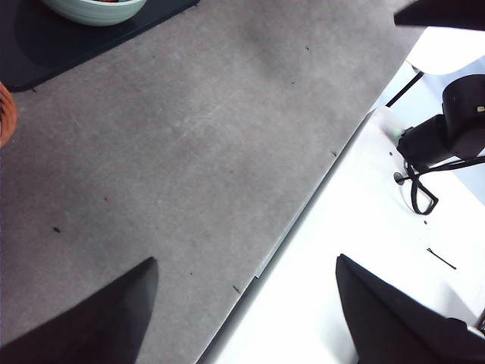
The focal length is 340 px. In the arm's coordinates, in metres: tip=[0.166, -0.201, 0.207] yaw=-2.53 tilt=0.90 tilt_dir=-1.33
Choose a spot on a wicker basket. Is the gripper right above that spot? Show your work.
Wicker basket: at (7, 104)
Going straight down, the gripper lands at: (153, 314)
Offset right in the picture ≈ -0.120 m
Offset up in the picture ≈ 0.117 m
Picture right, in the arm's axes = (cos(yaw), sin(yaw)) = (cos(-2.53), sin(-2.53)) = (-0.819, -0.574)
Picture up, in the arm's axes = (-sin(yaw), cos(yaw)) = (0.574, -0.819)
Move = offset right × picture right + offset up × picture up = -0.120 × (-0.819, -0.574) + 0.117 × (0.574, -0.819) = (0.165, -0.027) m
Goal = tip + move = (0.166, -0.201) + (0.165, -0.027) = (0.331, -0.228) m
Distance to move = √(0.165² + (-0.027)²) = 0.167 m
Lined up (within 0.02 m)? 0.167 ≥ 0.02, so no
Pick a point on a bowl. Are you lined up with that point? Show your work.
Bowl: at (93, 13)
Going straight down, the gripper lands at: (153, 314)
Offset right in the picture ≈ -0.088 m
Offset up in the picture ≈ 0.229 m
Picture right, in the arm's axes = (cos(yaw), sin(yaw)) = (cos(-2.53), sin(-2.53)) = (-0.819, -0.574)
Picture up, in the arm's axes = (-sin(yaw), cos(yaw)) = (0.574, -0.819)
Move = offset right × picture right + offset up × picture up = -0.088 × (-0.819, -0.574) + 0.229 × (0.574, -0.819) = (0.204, -0.137) m
Goal = tip + move = (0.166, -0.201) + (0.204, -0.137) = (0.370, -0.338) m
Distance to move = √(0.204² + (-0.137)²) = 0.246 m
Lined up (within 0.02 m)? 0.246 ≥ 0.02, so no
